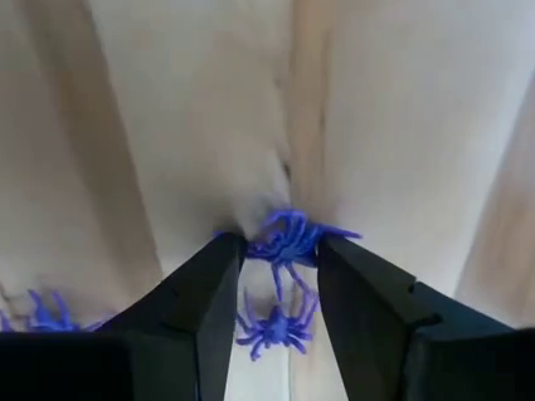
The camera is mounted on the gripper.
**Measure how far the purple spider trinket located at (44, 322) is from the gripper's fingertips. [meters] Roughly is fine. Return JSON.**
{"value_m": 0.08}

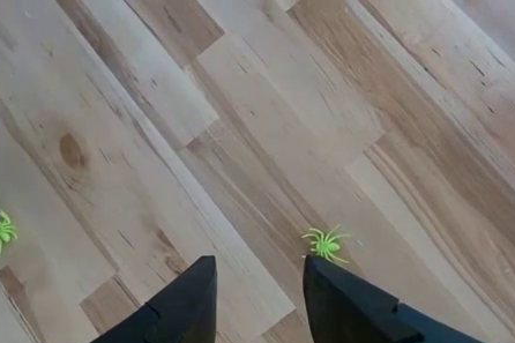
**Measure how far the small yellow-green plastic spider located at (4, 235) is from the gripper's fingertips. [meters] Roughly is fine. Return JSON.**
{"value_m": 0.28}

